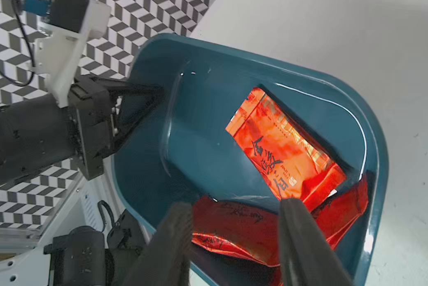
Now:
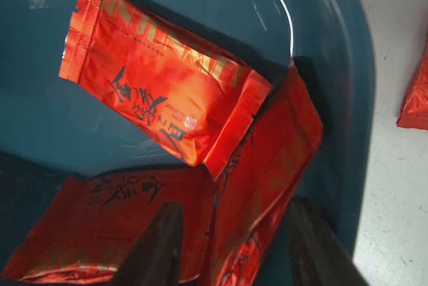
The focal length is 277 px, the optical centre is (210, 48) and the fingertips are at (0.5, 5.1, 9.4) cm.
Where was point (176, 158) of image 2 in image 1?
[277, 201]
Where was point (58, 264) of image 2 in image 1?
[201, 231]
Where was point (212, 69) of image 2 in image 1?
[313, 154]
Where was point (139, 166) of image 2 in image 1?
[249, 204]
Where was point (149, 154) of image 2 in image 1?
[259, 196]
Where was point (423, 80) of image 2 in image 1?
out of view
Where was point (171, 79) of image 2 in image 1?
[288, 152]
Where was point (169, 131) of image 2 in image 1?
[278, 182]
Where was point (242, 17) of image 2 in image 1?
[335, 131]
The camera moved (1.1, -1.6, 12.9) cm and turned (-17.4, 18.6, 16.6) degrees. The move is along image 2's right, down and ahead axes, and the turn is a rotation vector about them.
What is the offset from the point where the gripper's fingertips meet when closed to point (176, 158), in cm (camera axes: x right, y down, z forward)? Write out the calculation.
Same point in image 1: (277, 201)
Lens distortion: small, but non-square pixels can throw off triangulation
Depth ≈ 15.2 cm
Right of the camera ≈ -1.9 cm
Down from the camera ≈ 5.6 cm
From the fingertips = (right, down, depth) - fingertips = (-1.9, 5.6, 15.2) - (0.5, 5.1, 9.4) = (-2.4, 0.5, 5.8) cm
Between the fingers? no
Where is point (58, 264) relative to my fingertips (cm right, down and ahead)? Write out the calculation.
Same point in image 1: (201, 231)
Lens distortion: small
With the camera's turn undone = (201, 231) rotated by (17.4, -18.6, -16.6) degrees = (153, 140)
Shift in y = 140 - 264 = -124 px
Pixels from centre = 140 - 48 = 92 px
Depth = (focal length * move down - pixels from centre * move ahead) / shift = (277 * (-1.6) - 92 * 12.9) / (-124) = (-443.2 - 1186.8) / (-124) = -1630 / (-124) = 13.1 cm
Right of the camera ≈ -7.3 cm
Down from the camera ≈ 9.5 cm
From the fingertips = (right, down, depth) - fingertips = (-7.3, 9.5, 13.1) - (0.5, 5.1, 9.4) = (-7.8, 4.4, 3.7) cm
Between the fingers? no
